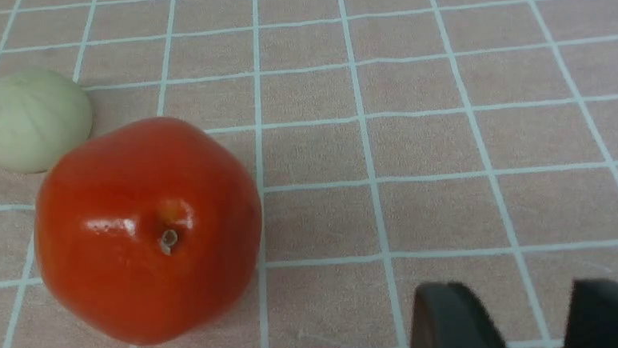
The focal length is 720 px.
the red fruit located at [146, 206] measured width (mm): 78
